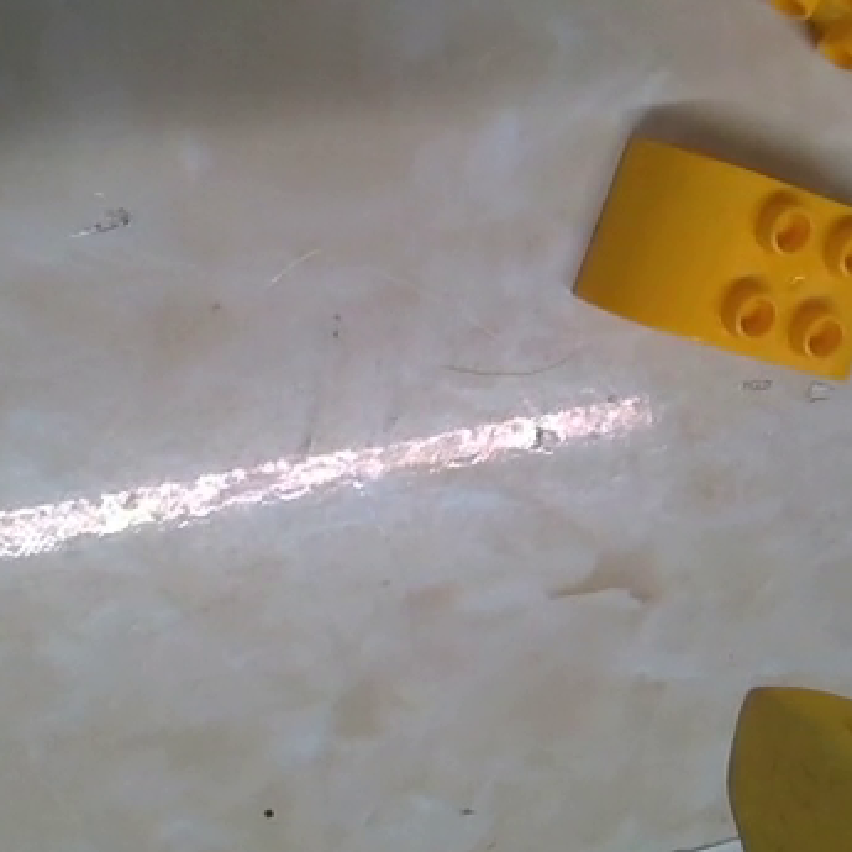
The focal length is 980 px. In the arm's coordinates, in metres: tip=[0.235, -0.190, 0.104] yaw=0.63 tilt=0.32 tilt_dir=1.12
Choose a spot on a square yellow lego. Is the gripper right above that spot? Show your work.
Square yellow lego: pixel (714, 253)
Spot straight below the gripper: (208, 415)
Offset right in the picture ≈ 0.088 m
Offset up in the picture ≈ 0.030 m
Picture right, in the arm's axes = (cos(yaw), sin(yaw)) = (cos(0.63), sin(0.63)) = (0.808, 0.589)
Picture up, in the arm's axes = (-sin(yaw), cos(yaw)) = (-0.589, 0.808)
Move = offset right · picture right + offset up · picture up = 0.088 · (0.808, 0.589) + 0.030 · (-0.589, 0.808) = (0.053, 0.076) m
New position = tip + move = (0.235, -0.190) + (0.053, 0.076) = (0.288, -0.114) m
Distance to move = √(0.053² + 0.076²) = 0.093 m
Lined up (within 0.02 m)? 0.093 ≥ 0.02, so no
